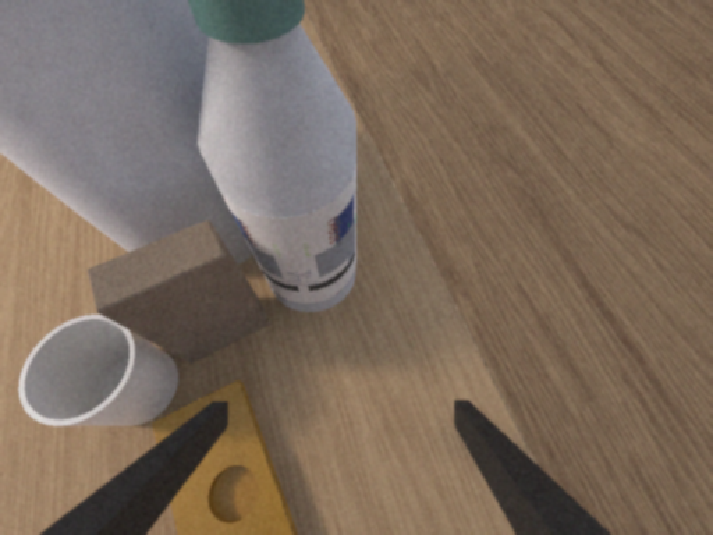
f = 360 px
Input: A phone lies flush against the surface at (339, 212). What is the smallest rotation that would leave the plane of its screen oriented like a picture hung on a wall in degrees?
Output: 0
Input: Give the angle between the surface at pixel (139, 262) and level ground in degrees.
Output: 0
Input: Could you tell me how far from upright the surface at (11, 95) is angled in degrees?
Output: 1
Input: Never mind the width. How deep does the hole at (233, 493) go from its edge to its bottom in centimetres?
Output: 0.7
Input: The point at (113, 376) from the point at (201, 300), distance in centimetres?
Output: 9.5
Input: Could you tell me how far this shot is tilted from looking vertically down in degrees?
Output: 27
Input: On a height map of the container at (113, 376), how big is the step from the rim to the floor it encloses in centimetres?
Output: 4.9
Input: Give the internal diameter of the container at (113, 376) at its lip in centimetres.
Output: 4.4
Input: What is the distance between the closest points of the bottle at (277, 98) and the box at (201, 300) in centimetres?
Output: 0.9
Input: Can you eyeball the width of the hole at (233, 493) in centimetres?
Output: 2.4
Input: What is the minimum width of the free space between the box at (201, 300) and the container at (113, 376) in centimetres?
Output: 0.5
